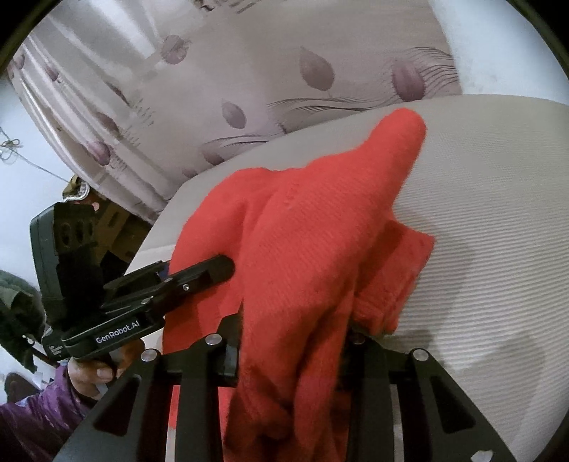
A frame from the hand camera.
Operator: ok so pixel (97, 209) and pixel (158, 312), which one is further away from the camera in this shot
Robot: pixel (97, 209)
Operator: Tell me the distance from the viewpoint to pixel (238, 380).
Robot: 6.1 centimetres
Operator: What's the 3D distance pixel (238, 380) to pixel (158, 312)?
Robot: 8.3 centimetres
